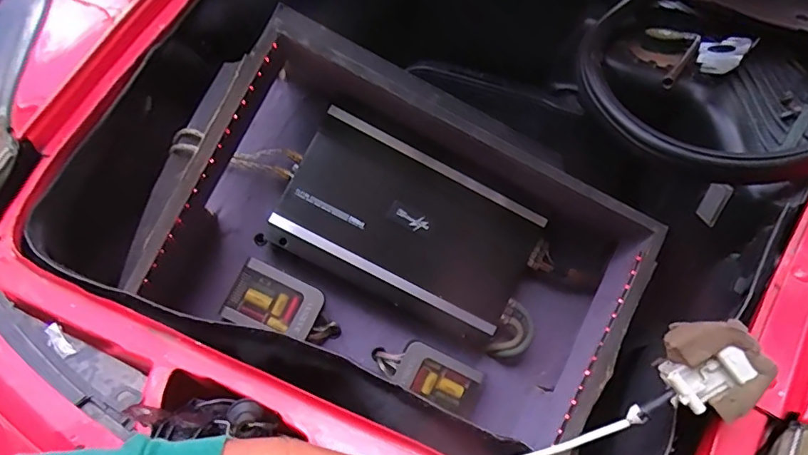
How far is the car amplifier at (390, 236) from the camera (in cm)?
72.1
